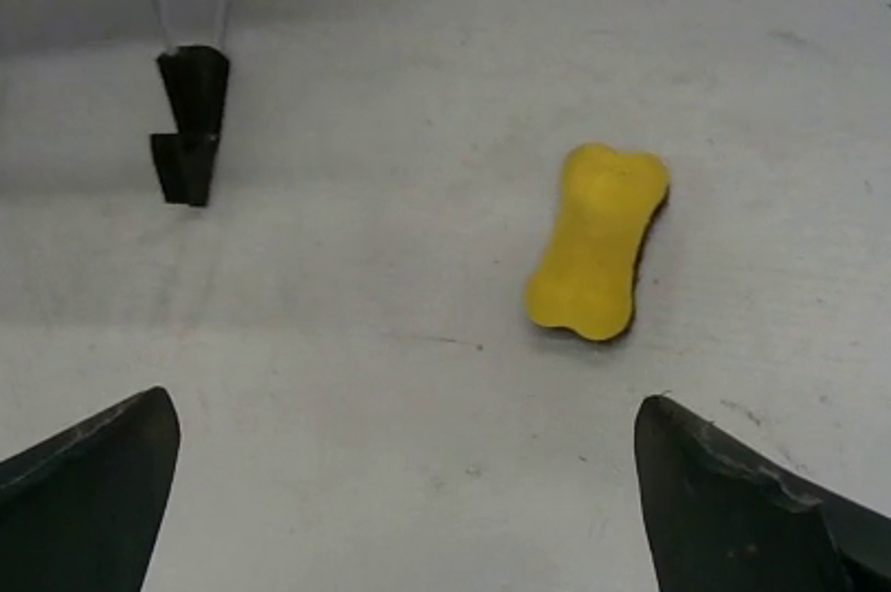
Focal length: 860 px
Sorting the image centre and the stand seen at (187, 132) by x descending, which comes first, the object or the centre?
the centre
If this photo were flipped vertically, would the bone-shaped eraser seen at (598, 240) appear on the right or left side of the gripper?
right
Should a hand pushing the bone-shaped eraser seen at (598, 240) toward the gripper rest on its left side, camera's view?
no
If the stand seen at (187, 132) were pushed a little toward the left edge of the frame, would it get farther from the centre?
yes
